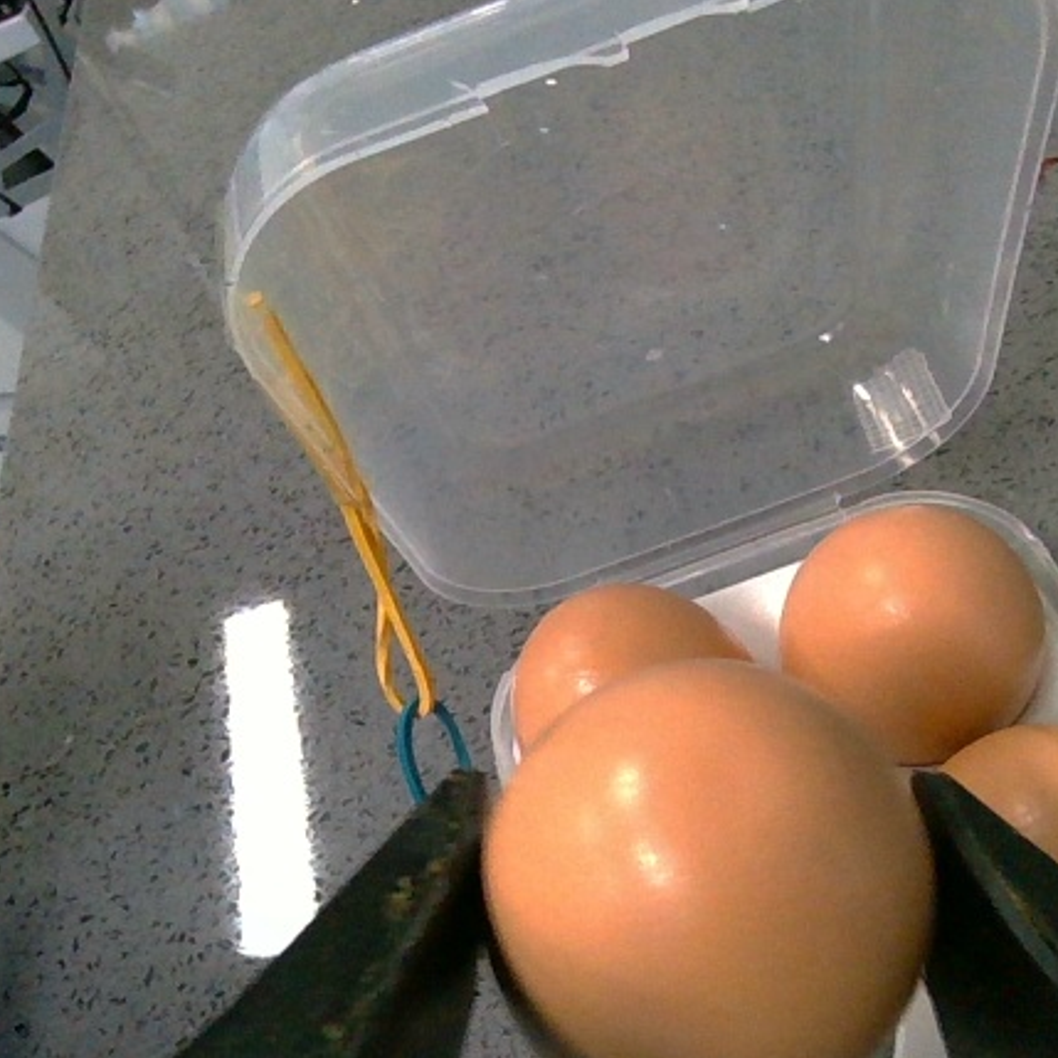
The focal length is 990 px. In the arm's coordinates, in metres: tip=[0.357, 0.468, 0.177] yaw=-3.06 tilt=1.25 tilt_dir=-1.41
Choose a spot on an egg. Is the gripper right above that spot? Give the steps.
Egg: at (711, 869)
Spot straight below the gripper: (678, 799)
Error right in the image ≈ 0.005 m
Error up in the image ≈ -0.016 m
Image right, in the arm's axes = (cos(yaw), sin(yaw)) = (cos(-3.06), sin(-3.06)) = (-0.997, -0.082)
Image up, in the arm's axes = (-sin(yaw), cos(yaw)) = (0.082, -0.997)
Move = error right × image right + error up × image up = 0.005 × (-0.997, -0.082) + (-0.016) × (0.082, -0.997) = (-0.006, 0.016) m
New position = tip + move = (0.357, 0.468) + (-0.006, 0.016) = (0.351, 0.484) m
Length of the move = √((-0.006)² + 0.016²) = 0.017 m
Lined up (within 0.02 m)? 0.017 < 0.02, so yes
